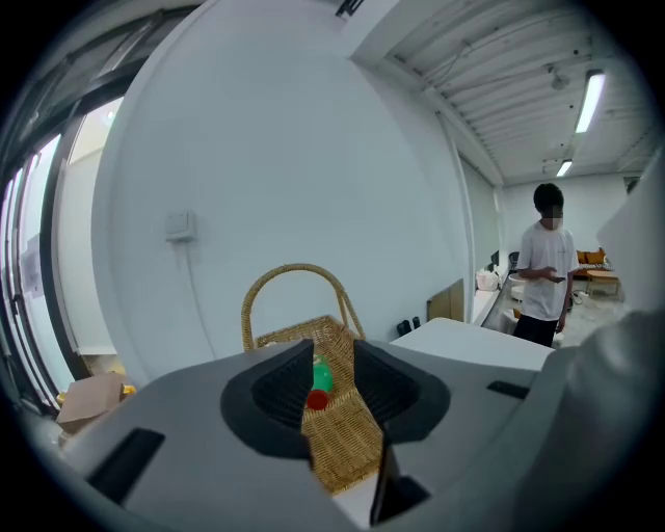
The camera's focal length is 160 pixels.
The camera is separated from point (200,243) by 37 cm.
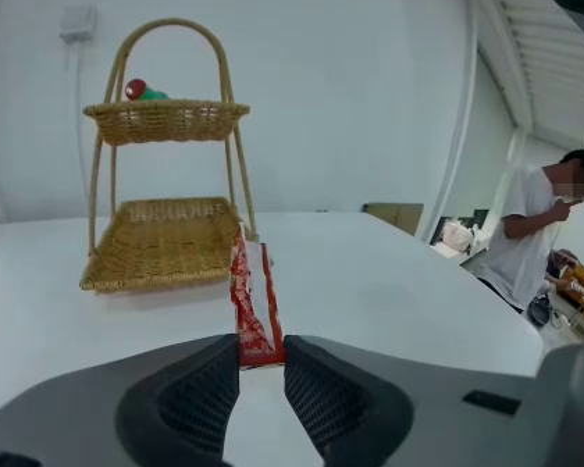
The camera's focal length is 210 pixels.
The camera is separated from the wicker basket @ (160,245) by 29 cm.
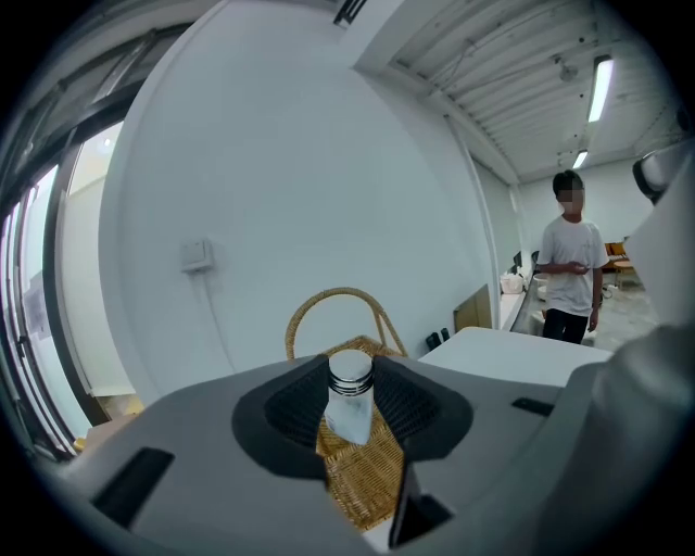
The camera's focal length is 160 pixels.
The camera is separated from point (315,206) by 52 cm.
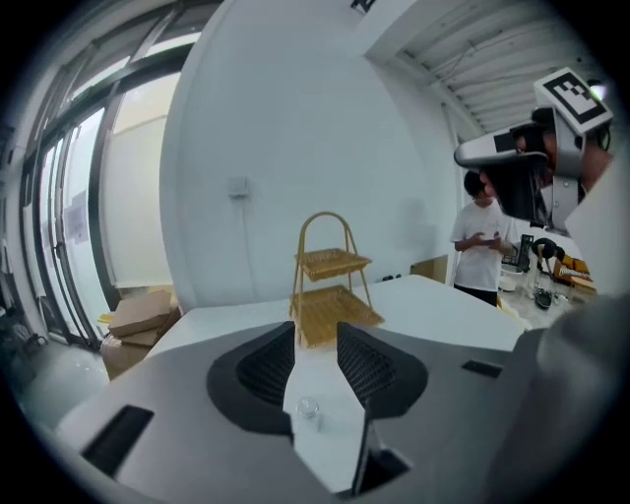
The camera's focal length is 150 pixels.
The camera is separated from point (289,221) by 67 cm.
